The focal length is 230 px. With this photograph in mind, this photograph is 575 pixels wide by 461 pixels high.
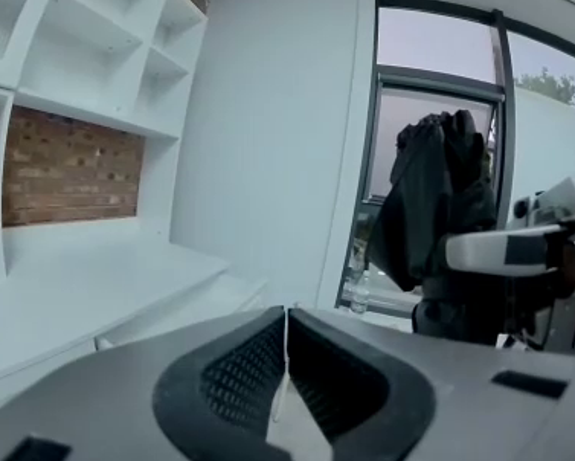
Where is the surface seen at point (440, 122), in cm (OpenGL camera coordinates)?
(12.9, 8.6, -15.8)

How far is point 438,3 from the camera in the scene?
1024 millimetres

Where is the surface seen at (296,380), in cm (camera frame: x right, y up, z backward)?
(0.5, -7.4, -10.6)

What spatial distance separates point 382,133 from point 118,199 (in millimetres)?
1649

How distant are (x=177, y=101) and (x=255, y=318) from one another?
118.3cm

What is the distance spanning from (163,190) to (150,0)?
34.67 inches

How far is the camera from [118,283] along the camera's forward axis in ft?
2.034

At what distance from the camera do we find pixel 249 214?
1.282 metres

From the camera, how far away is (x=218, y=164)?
1279 millimetres

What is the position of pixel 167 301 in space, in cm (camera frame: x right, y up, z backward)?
(-35.4, -21.9, -63.6)

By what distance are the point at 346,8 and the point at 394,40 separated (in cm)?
44.5

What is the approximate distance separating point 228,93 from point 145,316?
48.57 inches

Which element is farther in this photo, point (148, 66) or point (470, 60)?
point (470, 60)

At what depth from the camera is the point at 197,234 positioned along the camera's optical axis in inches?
54.36

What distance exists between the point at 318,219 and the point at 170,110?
93.6 cm

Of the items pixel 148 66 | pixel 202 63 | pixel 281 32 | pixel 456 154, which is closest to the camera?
pixel 456 154

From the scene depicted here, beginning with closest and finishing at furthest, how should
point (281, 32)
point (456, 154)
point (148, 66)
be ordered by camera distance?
point (456, 154) < point (148, 66) < point (281, 32)

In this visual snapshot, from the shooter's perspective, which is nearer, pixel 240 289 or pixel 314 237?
pixel 240 289

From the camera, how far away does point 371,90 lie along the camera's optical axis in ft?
3.450

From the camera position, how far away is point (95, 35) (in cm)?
53.6

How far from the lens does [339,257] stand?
3.937 ft

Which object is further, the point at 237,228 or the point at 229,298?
the point at 237,228

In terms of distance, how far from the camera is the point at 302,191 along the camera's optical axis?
47.16 inches
